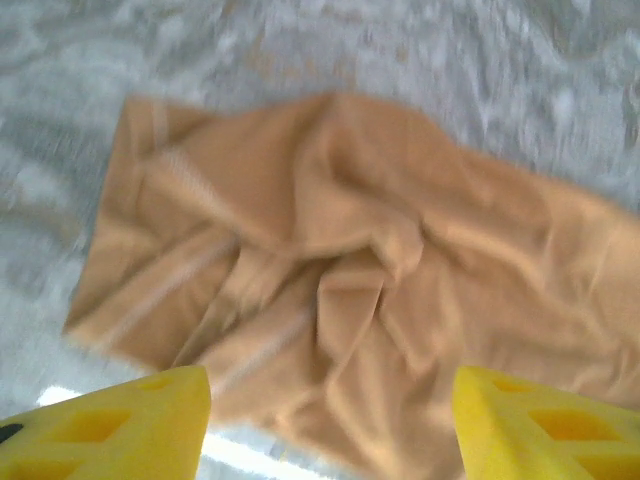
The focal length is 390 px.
1. In this picture, how far from the camera is the tan cloth @ 312,249? Tell me briefly.
Measured from the camera, the tan cloth @ 312,249 is 18.2cm away.
2. what sideways move puts the gripper in line with the tan cloth @ 312,249? Tell me briefly.
The off-center distance of the tan cloth @ 312,249 from the gripper centerline is 0.8cm left.
